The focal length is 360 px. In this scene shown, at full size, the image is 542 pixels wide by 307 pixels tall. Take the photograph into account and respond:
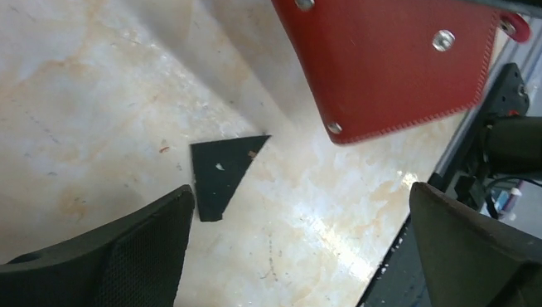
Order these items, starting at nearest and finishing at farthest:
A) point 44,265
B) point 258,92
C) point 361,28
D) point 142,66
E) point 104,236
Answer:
1. point 44,265
2. point 104,236
3. point 361,28
4. point 142,66
5. point 258,92

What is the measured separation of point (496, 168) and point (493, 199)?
5.7cm

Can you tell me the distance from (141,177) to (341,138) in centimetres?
10.3

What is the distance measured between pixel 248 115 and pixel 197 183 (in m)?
0.049

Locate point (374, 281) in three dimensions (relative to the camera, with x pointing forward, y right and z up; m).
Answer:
(0.290, 0.085, -0.105)

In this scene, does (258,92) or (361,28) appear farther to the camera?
(258,92)

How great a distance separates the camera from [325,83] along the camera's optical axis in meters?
0.162

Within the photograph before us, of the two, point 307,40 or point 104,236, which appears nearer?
point 104,236

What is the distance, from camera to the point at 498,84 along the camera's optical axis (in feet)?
1.191

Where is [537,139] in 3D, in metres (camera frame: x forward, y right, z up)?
(0.299, 0.239, 0.012)

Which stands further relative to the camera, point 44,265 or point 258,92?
point 258,92

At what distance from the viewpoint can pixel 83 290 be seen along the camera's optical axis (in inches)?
2.95

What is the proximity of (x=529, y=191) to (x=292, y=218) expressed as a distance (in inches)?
14.76

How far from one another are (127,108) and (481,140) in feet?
1.054

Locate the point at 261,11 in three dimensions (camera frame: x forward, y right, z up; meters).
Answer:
(0.211, -0.005, 0.084)

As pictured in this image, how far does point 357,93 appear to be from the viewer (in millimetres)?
166

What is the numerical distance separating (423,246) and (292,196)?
0.385ft

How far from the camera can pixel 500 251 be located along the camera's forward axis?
0.076 metres

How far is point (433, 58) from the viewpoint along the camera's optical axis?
15.5cm

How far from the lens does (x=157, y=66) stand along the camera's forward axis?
0.184 metres

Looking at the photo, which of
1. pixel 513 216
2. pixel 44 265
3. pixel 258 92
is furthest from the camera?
pixel 513 216

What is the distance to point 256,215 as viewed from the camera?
223mm

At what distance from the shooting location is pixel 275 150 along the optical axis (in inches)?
8.90
